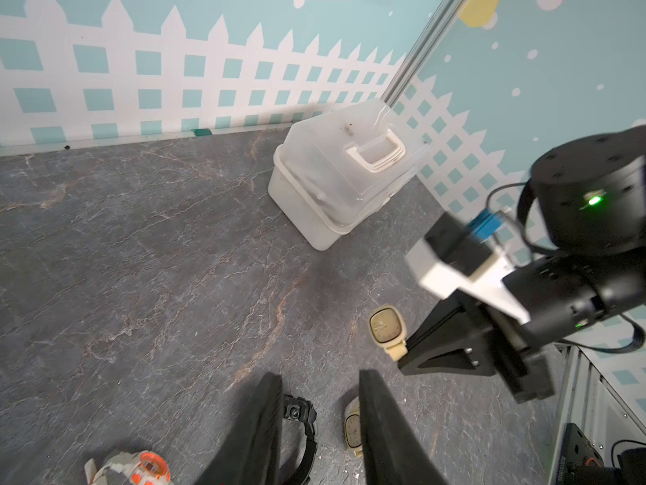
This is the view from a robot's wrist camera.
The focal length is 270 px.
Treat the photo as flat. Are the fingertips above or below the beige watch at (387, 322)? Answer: below
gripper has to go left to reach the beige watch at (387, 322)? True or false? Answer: false
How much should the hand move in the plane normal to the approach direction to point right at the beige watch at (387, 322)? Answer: 6.9 cm right / 10.3 cm down
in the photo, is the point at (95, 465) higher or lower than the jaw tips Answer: lower
